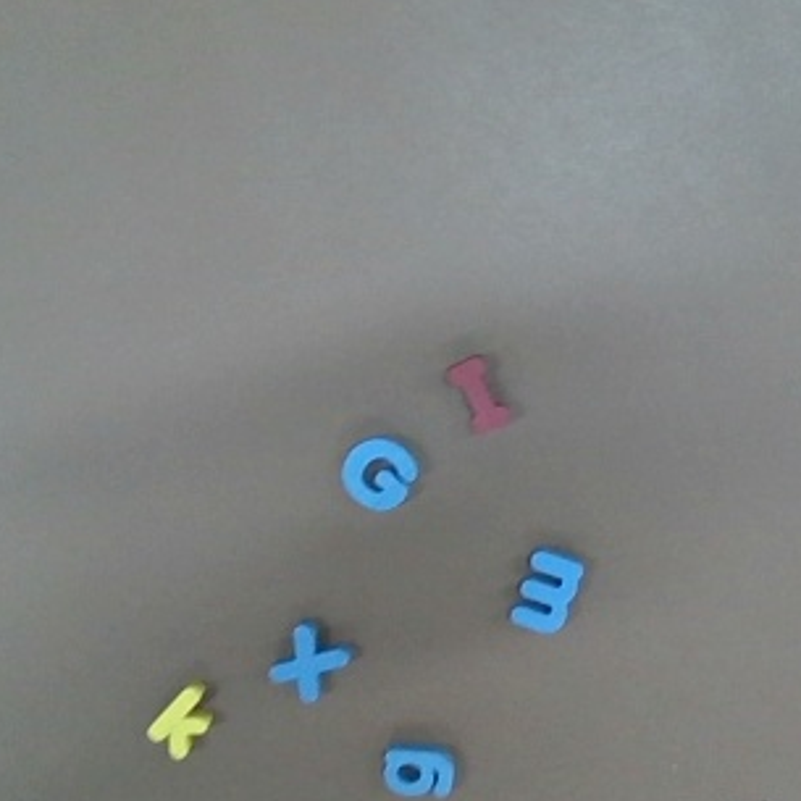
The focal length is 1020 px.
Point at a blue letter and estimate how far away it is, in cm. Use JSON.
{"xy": [379, 468], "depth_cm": 45.6}
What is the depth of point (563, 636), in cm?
47.3
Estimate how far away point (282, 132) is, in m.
0.425
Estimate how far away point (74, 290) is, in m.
0.442
